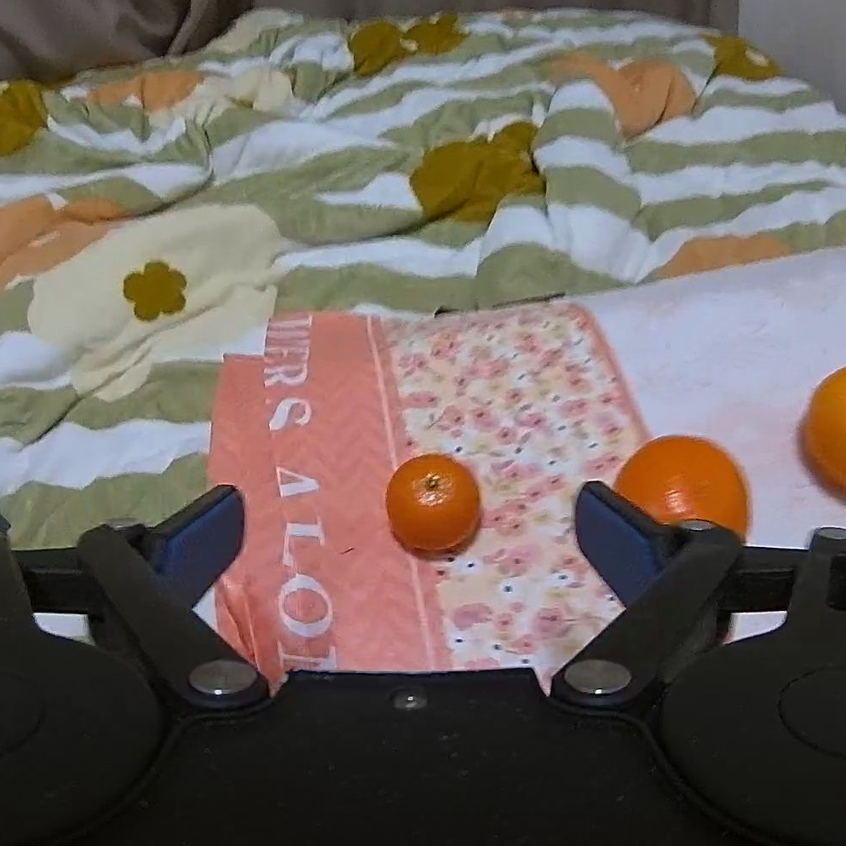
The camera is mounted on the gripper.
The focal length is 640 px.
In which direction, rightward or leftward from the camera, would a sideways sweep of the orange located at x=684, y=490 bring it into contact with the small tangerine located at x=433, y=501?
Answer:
leftward
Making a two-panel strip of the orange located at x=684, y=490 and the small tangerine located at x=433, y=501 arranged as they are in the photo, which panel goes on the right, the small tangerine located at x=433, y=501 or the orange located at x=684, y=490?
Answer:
the orange
